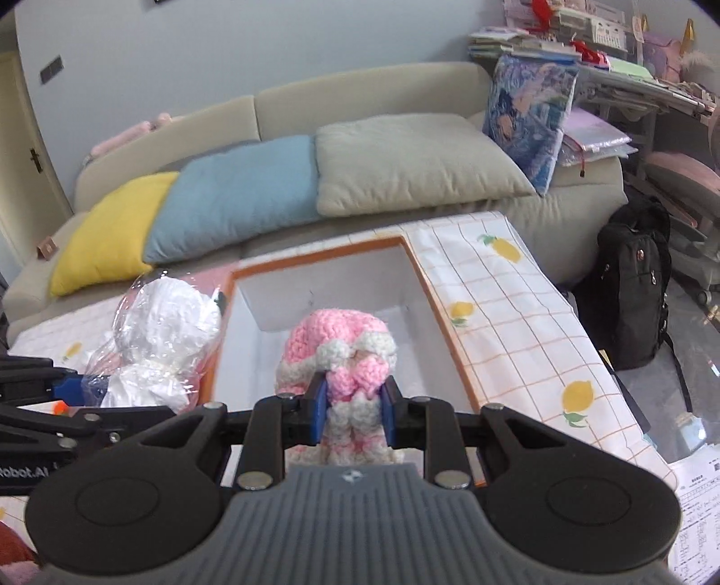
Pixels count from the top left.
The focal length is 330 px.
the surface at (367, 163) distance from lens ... 623mm
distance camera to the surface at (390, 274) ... 423mm
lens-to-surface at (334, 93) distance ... 1095mm
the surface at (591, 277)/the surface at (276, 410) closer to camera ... the surface at (276, 410)
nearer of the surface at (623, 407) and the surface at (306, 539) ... the surface at (306, 539)
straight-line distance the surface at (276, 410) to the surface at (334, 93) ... 1299mm
